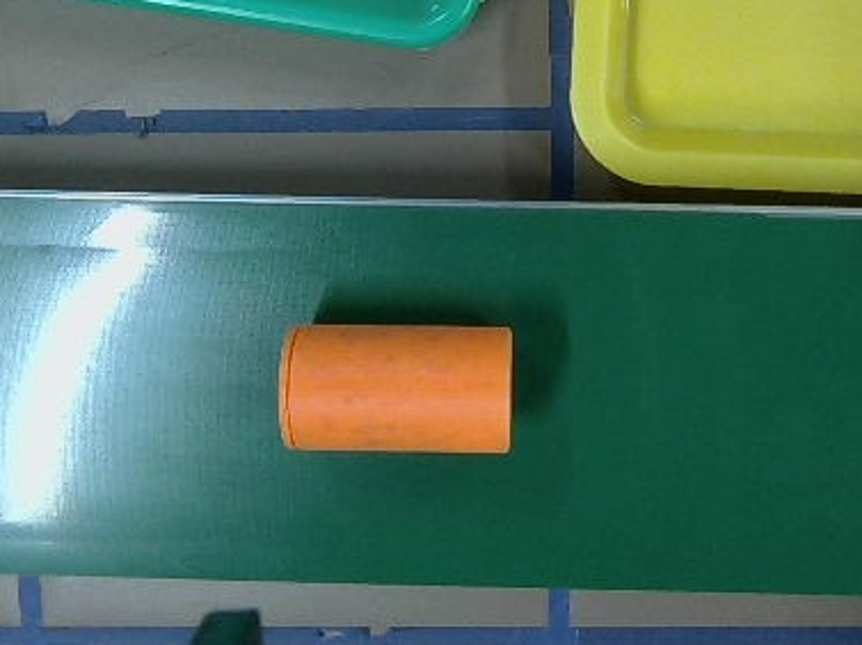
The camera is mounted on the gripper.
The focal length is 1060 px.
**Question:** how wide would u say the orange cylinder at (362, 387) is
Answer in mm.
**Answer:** My estimate is 43 mm.

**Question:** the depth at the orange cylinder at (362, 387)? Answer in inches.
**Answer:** Maybe 14.5 in.

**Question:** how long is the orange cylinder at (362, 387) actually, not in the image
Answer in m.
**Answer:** My estimate is 0.080 m.

